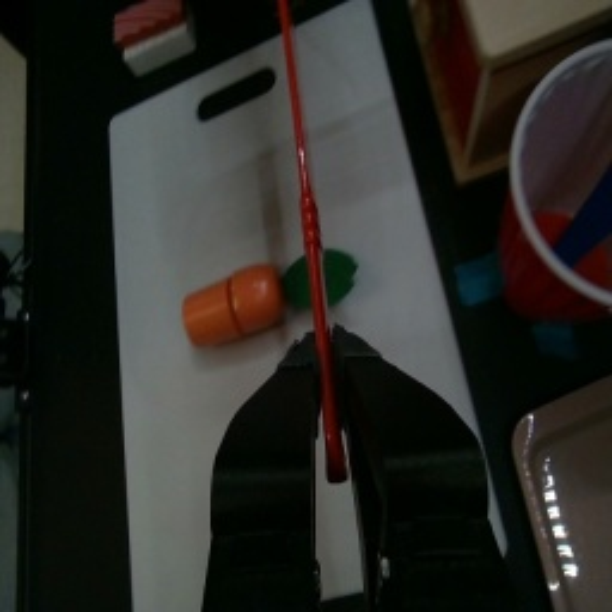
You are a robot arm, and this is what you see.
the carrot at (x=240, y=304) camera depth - 0.262 m
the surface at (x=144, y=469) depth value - 0.291 m
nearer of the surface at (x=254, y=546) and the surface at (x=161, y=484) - the surface at (x=254, y=546)
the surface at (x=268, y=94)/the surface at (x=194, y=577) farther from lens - the surface at (x=268, y=94)
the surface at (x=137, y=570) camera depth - 0.274 m
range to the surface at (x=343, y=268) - 0.266 m
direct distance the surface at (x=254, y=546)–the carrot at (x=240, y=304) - 0.200 m
